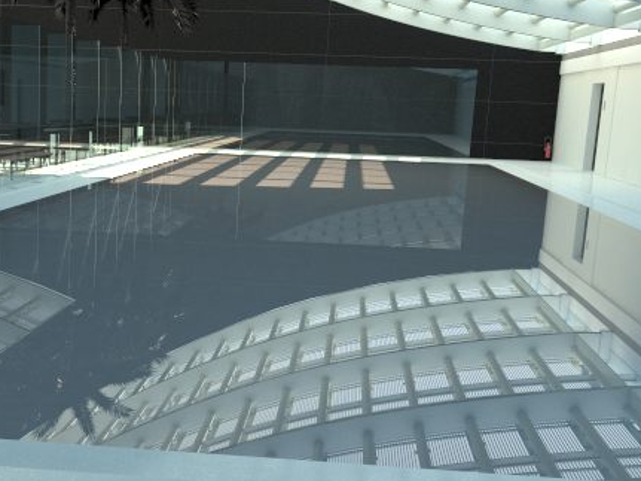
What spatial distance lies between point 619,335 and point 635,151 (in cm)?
2184

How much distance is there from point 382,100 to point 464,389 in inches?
1364

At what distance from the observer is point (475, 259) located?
46.4ft

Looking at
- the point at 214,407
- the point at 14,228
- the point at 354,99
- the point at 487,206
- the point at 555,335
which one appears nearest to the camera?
the point at 214,407

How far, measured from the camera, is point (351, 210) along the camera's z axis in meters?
20.1

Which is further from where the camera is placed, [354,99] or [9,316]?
[354,99]

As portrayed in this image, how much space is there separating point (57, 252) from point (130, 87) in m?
21.0

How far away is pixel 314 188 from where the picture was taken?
82.4ft

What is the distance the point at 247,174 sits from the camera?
94.5ft

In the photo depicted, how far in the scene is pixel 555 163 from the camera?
4194 cm

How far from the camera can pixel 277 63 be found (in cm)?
4293

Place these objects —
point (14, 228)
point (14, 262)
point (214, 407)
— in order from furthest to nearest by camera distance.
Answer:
point (14, 228) → point (14, 262) → point (214, 407)

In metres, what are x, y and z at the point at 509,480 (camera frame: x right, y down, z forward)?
(0.81, 1.02, 5.56)

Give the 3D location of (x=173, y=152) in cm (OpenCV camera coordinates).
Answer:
(-433, -255, 3877)

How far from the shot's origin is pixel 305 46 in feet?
141

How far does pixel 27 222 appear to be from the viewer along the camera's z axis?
1591cm

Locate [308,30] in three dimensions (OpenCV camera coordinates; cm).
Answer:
(-46, -647, 4282)

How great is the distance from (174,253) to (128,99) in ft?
67.5

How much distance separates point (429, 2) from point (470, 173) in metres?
5.18

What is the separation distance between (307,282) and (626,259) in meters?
4.69

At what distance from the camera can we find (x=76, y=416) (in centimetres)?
623

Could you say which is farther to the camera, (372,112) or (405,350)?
(372,112)

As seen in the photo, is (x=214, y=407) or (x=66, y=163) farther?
(x=66, y=163)
